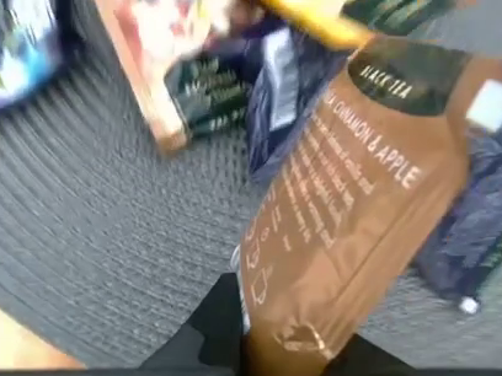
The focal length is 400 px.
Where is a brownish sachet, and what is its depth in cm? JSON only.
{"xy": [370, 180], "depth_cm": 6.1}
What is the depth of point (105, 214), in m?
0.150
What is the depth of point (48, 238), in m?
0.147
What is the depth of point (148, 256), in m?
0.149
